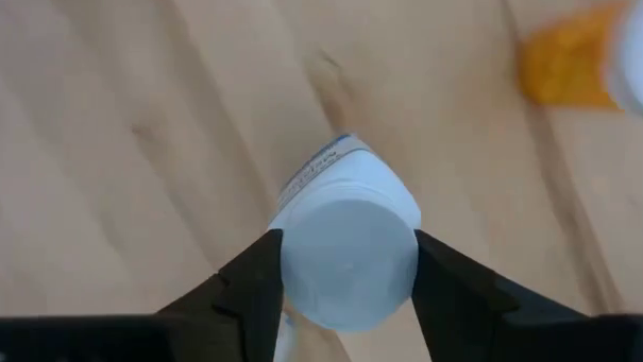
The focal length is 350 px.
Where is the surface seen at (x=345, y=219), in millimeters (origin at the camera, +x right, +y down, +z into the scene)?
(6, 10, 89)

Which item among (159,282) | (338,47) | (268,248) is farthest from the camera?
(159,282)

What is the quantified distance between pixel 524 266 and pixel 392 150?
94mm

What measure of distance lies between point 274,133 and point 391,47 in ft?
0.223

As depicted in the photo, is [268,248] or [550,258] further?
[550,258]

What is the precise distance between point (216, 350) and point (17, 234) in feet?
0.698

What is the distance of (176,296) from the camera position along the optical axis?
195 millimetres

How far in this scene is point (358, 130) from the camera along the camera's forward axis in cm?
16.8

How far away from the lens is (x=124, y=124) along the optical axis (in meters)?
0.173

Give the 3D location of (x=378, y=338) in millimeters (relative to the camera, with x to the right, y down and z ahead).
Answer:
(33, 89, 194)

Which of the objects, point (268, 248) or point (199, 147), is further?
point (199, 147)

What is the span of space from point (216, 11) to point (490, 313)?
0.529 feet

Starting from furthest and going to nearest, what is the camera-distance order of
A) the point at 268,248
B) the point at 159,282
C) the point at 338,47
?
the point at 159,282 > the point at 338,47 > the point at 268,248

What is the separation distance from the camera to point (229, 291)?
6.5 cm

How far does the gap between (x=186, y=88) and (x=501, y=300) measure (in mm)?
159

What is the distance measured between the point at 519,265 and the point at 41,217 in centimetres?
26.1

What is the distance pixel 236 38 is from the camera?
6.33 inches

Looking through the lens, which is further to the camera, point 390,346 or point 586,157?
point 390,346

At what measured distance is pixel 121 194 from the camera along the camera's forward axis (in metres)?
0.182

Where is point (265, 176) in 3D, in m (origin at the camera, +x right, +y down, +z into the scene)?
(-0.029, -0.002, 0.176)

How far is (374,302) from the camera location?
0.092 metres

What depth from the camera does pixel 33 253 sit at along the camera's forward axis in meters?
0.194

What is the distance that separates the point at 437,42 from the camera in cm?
15.7
